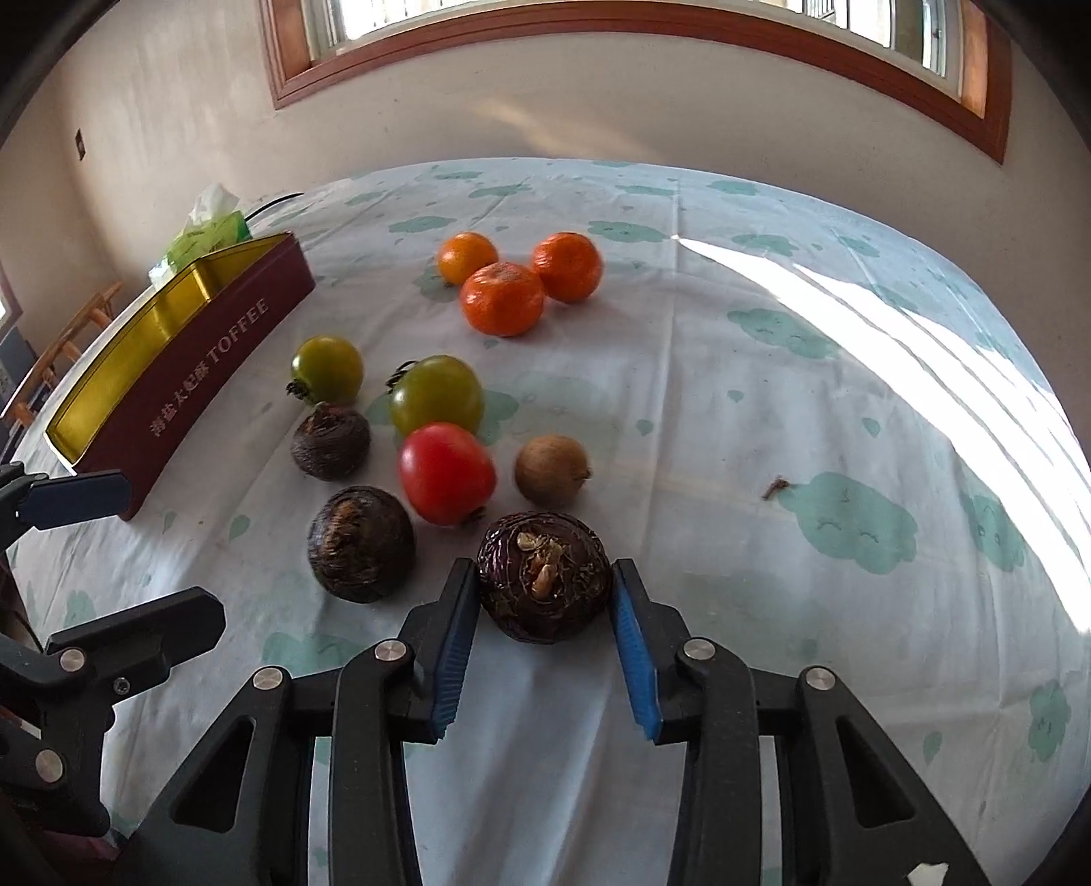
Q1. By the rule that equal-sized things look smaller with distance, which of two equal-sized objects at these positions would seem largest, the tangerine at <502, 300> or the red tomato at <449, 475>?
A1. the red tomato

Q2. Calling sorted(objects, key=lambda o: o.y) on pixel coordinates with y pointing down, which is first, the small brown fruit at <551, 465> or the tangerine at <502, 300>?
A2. the tangerine

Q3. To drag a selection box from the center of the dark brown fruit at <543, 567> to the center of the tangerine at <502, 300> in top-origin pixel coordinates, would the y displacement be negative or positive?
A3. negative

